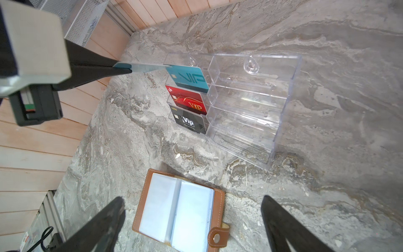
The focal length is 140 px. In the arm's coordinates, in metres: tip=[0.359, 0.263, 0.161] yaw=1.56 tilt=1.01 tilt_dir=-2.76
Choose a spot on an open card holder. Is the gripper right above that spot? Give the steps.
Open card holder: at (176, 209)
Spot straight below the gripper: (242, 197)
Offset right in the image ≈ -0.109 m
Offset up in the image ≈ -0.017 m
Image right, in the arm's axes = (cos(yaw), sin(yaw)) = (cos(1.56), sin(1.56)) = (0.011, 1.000)
Image up, in the arm's axes = (-sin(yaw), cos(yaw)) = (-1.000, 0.011)
Move = offset right × image right + offset up × image up = -0.109 × (0.011, 1.000) + (-0.017) × (-1.000, 0.011) = (0.016, -0.109) m
New position = tip + move = (0.359, 0.263) + (0.016, -0.109) = (0.375, 0.154) m
Length of the move = √(0.016² + (-0.109)²) = 0.110 m
Lined up (within 0.02 m)? 0.110 ≥ 0.02, so no
